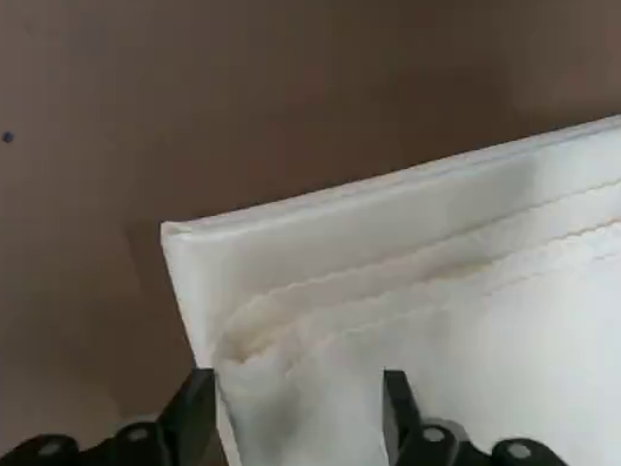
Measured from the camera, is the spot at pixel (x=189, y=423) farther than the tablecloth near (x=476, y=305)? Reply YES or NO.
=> NO
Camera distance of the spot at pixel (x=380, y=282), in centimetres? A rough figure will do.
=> Close to 17 cm.
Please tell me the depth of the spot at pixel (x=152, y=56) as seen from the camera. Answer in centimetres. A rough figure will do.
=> Close to 16 cm.
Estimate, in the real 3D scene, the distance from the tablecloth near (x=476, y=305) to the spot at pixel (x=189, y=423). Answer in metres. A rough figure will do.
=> Approximately 0.12 m.
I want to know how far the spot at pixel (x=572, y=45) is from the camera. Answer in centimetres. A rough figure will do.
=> 18 cm.
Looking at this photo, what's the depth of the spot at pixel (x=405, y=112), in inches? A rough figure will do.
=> About 7 in.
